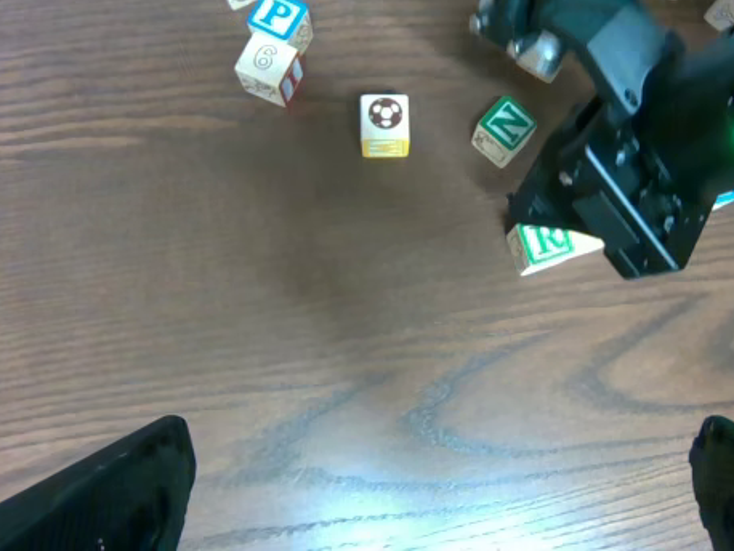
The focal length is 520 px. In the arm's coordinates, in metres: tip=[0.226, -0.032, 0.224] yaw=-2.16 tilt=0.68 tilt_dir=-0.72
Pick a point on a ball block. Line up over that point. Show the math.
Ball block: at (268, 68)
Going straight down, the gripper lands at: (397, 400)
Error right in the image ≈ -0.086 m
Error up in the image ≈ 0.201 m
Image right, in the arm's axes = (cos(yaw), sin(yaw)) = (cos(-2.16), sin(-2.16)) = (-0.556, -0.831)
Image up, in the arm's axes = (-sin(yaw), cos(yaw)) = (0.831, -0.556)
Move = error right × image right + error up × image up = -0.086 × (-0.556, -0.831) + 0.201 × (0.831, -0.556) = (0.215, -0.040) m
Goal = tip + move = (0.226, -0.032) + (0.215, -0.040) = (0.441, -0.072) m
Distance to move = √(0.215² + (-0.040)²) = 0.219 m
Lined up to begin with (within 0.02 m)? 0.219 ≥ 0.02, so no
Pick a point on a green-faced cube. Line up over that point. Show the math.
Green-faced cube: at (542, 247)
Going straight down, the gripper lands at: (397, 400)
Error right in the image ≈ 0.085 m
Error up in the image ≈ 0.092 m
Image right, in the arm's axes = (cos(yaw), sin(yaw)) = (cos(-2.16), sin(-2.16)) = (-0.556, -0.831)
Image up, in the arm's axes = (-sin(yaw), cos(yaw)) = (0.831, -0.556)
Move = error right × image right + error up × image up = 0.085 × (-0.556, -0.831) + 0.092 × (0.831, -0.556) = (0.029, -0.122) m
Goal = tip + move = (0.226, -0.032) + (0.029, -0.122) = (0.255, -0.154) m
Distance to move = √(0.029² + (-0.122)²) = 0.125 m
Lined up to begin with (within 0.02 m)? 0.125 ≥ 0.02, so no
